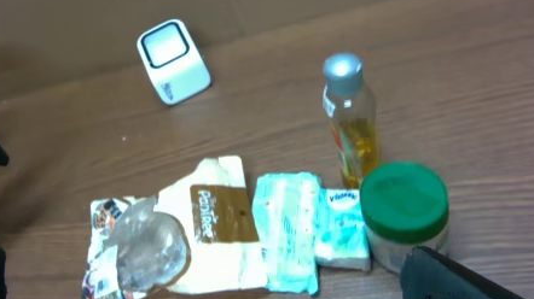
Moving straight along its axis, the tool tip reaches the level of the teal packet located at (286, 195) after 10.7 inches.
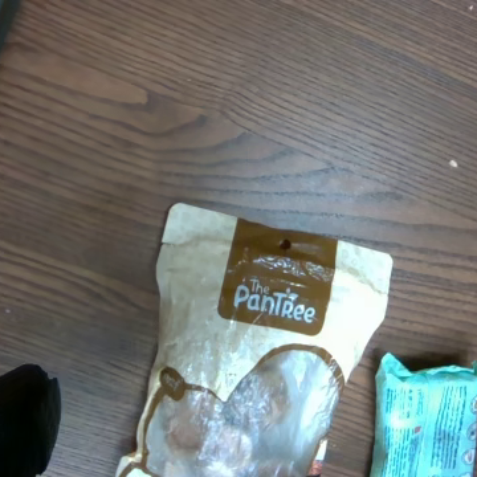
Moving straight along its axis, the tool tip reaches the level of the snack bag located at (274, 293) after 6.2 inches.
